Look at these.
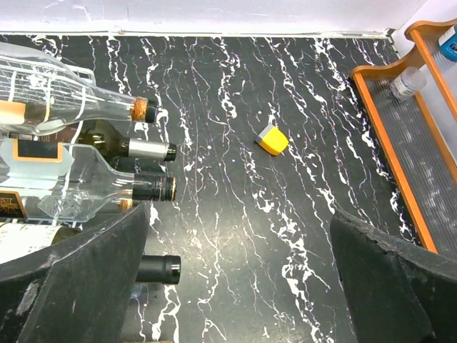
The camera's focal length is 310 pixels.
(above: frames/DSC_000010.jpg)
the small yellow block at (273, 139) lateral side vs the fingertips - right
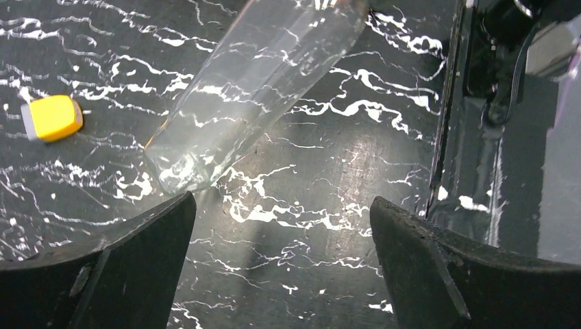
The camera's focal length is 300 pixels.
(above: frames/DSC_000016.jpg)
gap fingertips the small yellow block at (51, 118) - 31.8 centimetres
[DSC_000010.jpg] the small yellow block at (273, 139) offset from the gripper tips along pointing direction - 33.6 centimetres
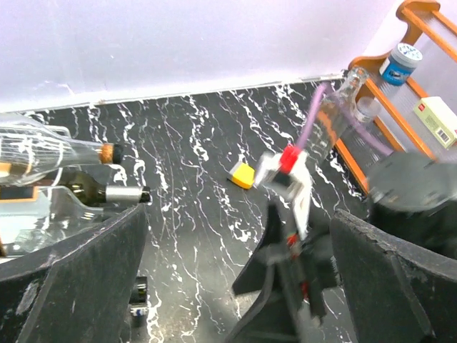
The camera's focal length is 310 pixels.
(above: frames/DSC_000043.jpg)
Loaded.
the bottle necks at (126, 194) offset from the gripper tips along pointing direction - 21.2 centimetres
